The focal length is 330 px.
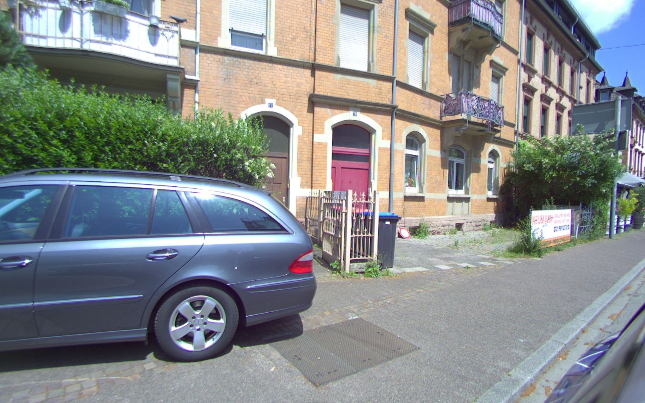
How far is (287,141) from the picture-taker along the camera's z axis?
9294 mm

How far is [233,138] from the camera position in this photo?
483cm

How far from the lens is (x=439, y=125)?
39.4 ft

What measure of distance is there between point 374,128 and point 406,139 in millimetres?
2261

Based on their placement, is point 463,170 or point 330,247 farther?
point 463,170

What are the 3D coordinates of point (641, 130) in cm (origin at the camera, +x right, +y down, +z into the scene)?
(3787, -756, 3901)

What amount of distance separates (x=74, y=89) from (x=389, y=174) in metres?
8.01

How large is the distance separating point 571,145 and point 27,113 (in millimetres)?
16526

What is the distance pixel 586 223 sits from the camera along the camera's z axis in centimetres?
1236

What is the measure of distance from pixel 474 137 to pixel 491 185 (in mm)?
3212

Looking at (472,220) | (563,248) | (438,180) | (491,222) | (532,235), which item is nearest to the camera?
(532,235)

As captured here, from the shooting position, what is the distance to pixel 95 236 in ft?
8.32

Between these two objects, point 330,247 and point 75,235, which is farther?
point 330,247

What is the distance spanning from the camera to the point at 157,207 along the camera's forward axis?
2752 mm

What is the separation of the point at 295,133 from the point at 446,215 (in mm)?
6747

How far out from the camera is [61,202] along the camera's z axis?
258 centimetres

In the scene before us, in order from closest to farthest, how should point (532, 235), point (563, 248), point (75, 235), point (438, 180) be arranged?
1. point (75, 235)
2. point (532, 235)
3. point (563, 248)
4. point (438, 180)

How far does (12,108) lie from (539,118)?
21.4m

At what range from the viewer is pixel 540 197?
14722 millimetres

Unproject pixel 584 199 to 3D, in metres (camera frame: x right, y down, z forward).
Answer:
(10.47, 0.06, 13.11)

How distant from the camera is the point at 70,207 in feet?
8.29

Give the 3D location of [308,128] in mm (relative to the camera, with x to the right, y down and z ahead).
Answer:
(-257, -1872, 9306)
